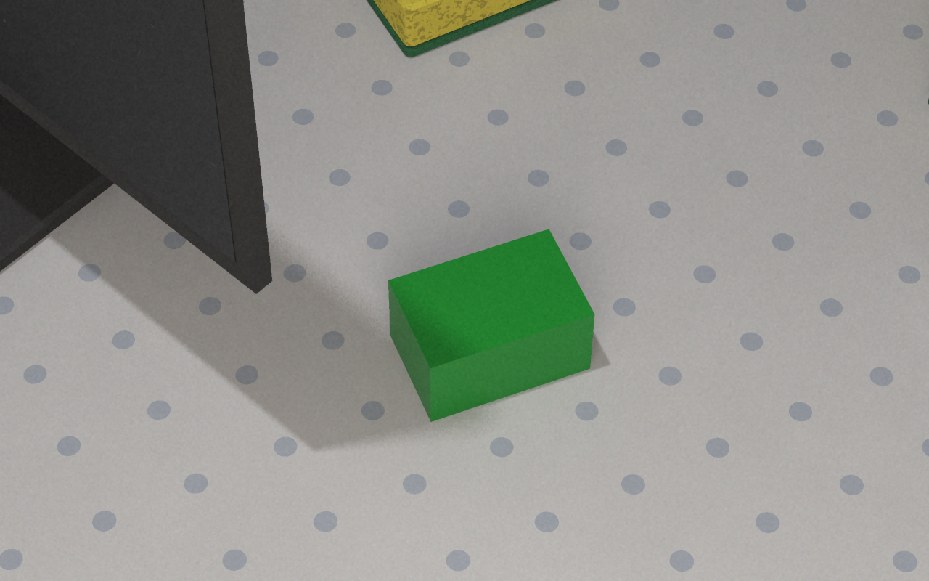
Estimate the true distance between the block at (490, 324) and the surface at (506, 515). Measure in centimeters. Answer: Between the block at (490, 324) and the surface at (506, 515), the distance is 7.4 centimeters.
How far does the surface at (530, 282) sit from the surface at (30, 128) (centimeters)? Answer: The surface at (530, 282) lies at a distance from the surface at (30, 128) of about 23.7 centimeters.
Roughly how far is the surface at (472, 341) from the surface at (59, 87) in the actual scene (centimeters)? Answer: The straight-line distance between the surface at (472, 341) and the surface at (59, 87) is 18.6 centimeters.
